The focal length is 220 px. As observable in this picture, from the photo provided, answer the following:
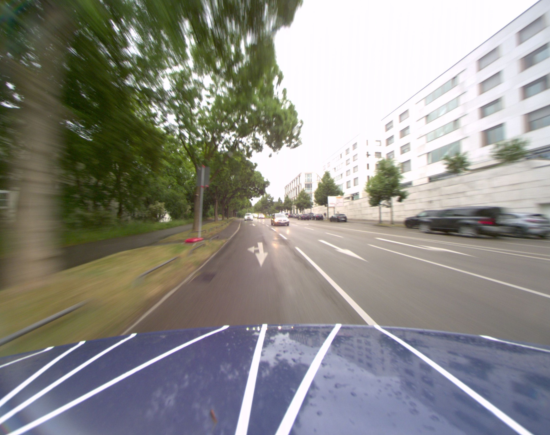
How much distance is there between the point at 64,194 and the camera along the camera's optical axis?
14.3m

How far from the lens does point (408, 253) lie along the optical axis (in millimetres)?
8882

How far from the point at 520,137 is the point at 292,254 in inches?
1177

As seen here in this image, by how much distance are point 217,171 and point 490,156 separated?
3089 centimetres

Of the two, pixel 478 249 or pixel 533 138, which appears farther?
pixel 533 138

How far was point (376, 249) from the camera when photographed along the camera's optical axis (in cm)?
962

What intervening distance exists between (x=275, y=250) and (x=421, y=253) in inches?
227

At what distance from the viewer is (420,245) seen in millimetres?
10732

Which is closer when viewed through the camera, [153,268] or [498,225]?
[153,268]

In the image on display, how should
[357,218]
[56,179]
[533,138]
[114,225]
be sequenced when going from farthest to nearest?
[357,218] > [533,138] > [56,179] > [114,225]

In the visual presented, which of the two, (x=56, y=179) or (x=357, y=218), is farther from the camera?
(x=357, y=218)

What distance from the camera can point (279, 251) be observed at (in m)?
9.71

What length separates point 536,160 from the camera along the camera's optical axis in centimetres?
2258

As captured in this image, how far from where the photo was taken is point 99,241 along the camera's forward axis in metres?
10.9

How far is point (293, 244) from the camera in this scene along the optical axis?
11.4 m

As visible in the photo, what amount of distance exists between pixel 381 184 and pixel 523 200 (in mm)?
11344

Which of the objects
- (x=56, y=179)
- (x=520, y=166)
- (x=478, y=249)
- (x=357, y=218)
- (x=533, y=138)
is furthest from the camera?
(x=357, y=218)

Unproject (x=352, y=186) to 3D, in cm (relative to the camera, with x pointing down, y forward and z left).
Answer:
(-810, 5767, -1977)

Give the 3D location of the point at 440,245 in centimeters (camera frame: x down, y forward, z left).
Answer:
(135, 1105, -796)

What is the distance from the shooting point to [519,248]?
36.2 feet

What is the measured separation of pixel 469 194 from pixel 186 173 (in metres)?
35.5

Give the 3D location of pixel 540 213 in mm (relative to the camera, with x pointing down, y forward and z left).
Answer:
(-317, 18555, -21092)

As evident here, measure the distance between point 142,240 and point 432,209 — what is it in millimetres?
31380
